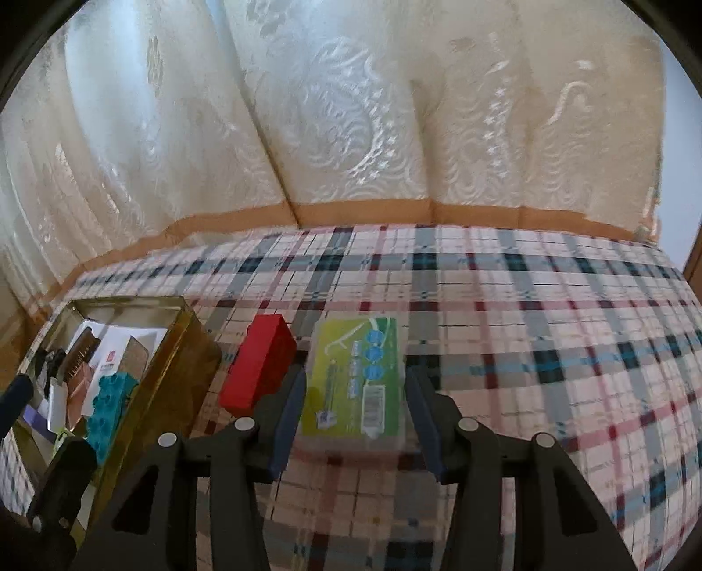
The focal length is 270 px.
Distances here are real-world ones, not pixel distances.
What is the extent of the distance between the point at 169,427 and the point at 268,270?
0.551ft

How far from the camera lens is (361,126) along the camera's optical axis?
0.20 metres

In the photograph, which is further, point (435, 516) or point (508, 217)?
point (508, 217)

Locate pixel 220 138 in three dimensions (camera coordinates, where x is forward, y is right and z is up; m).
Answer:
(0.213, -0.135, 0.167)

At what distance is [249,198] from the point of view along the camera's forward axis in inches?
10.67

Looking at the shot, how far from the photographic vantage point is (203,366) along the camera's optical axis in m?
0.16

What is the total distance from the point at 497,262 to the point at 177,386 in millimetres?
258

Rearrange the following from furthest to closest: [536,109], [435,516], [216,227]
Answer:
1. [216,227]
2. [536,109]
3. [435,516]

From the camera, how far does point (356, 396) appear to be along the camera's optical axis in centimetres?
11.7

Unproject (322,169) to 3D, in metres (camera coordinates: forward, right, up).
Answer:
(0.239, -0.030, 0.130)

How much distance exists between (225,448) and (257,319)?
102mm

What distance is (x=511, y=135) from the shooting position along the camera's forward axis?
176 millimetres

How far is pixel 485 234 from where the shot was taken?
239mm

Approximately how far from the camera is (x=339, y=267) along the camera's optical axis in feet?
0.77

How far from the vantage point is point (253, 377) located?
128 mm

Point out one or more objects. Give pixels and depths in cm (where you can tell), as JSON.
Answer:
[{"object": "tray", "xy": [166, 377], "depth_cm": 12.3}, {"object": "green label", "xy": [360, 381], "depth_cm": 12.3}, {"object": "lace curtain", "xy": [352, 110]}, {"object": "red brick", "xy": [259, 373], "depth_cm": 13.0}]

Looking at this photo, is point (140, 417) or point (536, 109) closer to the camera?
point (140, 417)

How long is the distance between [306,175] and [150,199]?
24.4 cm
